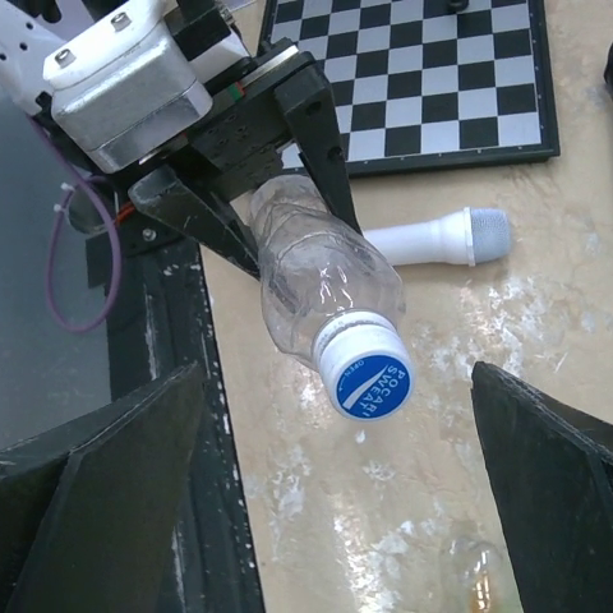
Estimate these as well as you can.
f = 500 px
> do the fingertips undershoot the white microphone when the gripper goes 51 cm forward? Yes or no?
no
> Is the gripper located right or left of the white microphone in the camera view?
left
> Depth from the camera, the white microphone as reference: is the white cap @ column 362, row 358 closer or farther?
closer
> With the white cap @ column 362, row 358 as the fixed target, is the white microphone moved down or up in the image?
down
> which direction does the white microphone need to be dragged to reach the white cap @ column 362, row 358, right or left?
left
